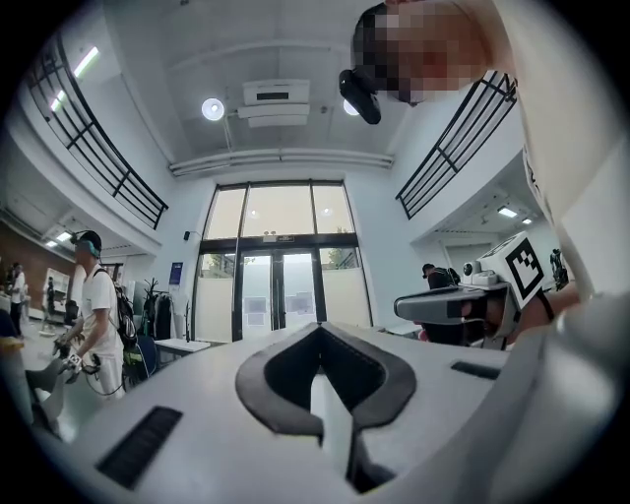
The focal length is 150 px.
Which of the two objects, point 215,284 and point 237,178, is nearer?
point 215,284

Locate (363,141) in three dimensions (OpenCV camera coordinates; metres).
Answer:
(1.480, -3.424, 3.917)

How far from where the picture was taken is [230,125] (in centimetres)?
296.4

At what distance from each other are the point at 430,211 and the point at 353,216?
1692 millimetres

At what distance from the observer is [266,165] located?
3.579 metres

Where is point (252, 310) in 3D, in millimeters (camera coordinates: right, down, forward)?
(-1231, 1156, 2647)

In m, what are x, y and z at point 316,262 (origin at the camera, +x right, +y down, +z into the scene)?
(0.007, 0.238, 3.094)

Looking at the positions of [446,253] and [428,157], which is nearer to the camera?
[428,157]

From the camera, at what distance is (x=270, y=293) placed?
9.179ft

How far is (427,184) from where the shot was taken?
102.56 inches

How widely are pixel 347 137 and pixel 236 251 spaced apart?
4448 mm

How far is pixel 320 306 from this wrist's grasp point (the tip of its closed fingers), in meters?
2.865

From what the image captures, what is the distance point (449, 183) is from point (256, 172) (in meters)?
4.314

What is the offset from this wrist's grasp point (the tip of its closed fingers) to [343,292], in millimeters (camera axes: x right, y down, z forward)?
(540, 802, 2839)

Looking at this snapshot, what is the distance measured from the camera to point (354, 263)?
10.565ft

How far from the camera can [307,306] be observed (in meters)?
2.781

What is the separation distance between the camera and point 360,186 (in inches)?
145.31

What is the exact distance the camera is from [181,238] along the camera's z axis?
8.741 ft

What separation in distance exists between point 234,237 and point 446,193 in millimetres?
4344

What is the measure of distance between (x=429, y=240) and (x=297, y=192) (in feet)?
12.041

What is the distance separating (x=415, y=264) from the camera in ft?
9.834

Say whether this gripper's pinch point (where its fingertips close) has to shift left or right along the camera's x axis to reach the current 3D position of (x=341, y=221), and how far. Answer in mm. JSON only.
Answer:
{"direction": "right", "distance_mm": 599}

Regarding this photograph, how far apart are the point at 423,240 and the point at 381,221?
1228mm

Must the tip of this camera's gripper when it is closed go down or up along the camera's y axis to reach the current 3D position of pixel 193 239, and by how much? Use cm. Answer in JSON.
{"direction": "up", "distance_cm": 29.9}
